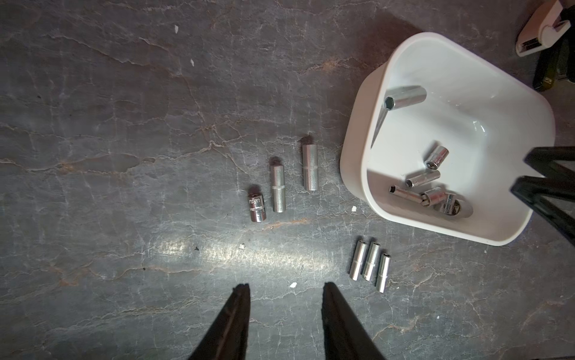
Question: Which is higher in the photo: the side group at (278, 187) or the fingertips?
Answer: the side group at (278, 187)

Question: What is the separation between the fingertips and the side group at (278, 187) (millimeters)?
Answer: 133 mm

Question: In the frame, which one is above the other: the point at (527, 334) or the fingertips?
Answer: the fingertips

